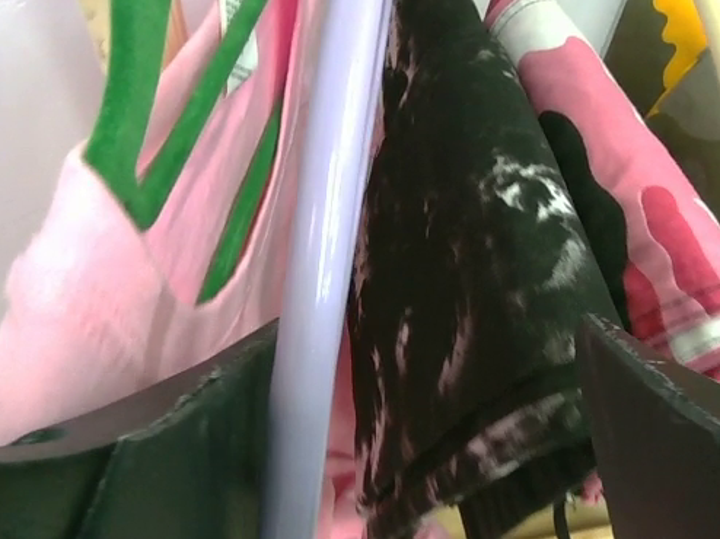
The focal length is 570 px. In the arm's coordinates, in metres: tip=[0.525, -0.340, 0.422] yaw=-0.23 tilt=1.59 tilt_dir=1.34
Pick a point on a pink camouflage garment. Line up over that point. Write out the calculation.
Pink camouflage garment: pixel (656, 227)
Going straight down, the gripper lands at: (383, 536)
Error right in the image ≈ 0.087 m
Error up in the image ≈ 0.060 m
Image right, in the arm's axes = (cos(yaw), sin(yaw)) = (cos(-0.23), sin(-0.23)) = (0.974, -0.228)
Image up, in the arm's axes = (-sin(yaw), cos(yaw)) = (0.228, 0.974)
Move = error right * image right + error up * image up = 0.087 * (0.974, -0.228) + 0.060 * (0.228, 0.974) = (0.098, 0.039) m
Goal = tip + move = (0.525, -0.340) + (0.098, 0.039) = (0.623, -0.301) m
Distance to move = sqrt(0.098^2 + 0.039^2) = 0.105 m
Lined up already (within 0.02 m)? 0.105 >= 0.02, so no
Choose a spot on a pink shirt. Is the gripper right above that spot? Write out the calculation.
Pink shirt: pixel (59, 329)
Going straight down, the gripper lands at: (383, 536)
Error right in the image ≈ -0.070 m
Error up in the image ≈ -0.030 m, after correcting for the viewing angle (in raw pixels, the point is above the landing spot)
Image right, in the arm's axes = (cos(yaw), sin(yaw)) = (cos(-0.23), sin(-0.23)) = (0.974, -0.228)
Image up, in the arm's axes = (-sin(yaw), cos(yaw)) = (0.228, 0.974)
Move = error right * image right + error up * image up = -0.070 * (0.974, -0.228) + (-0.030) * (0.228, 0.974) = (-0.075, -0.013) m
Goal = tip + move = (0.525, -0.340) + (-0.075, -0.013) = (0.450, -0.353) m
Distance to move = sqrt((-0.075)^2 + (-0.013)^2) = 0.076 m
Lined up (within 0.02 m)? 0.076 >= 0.02, so no
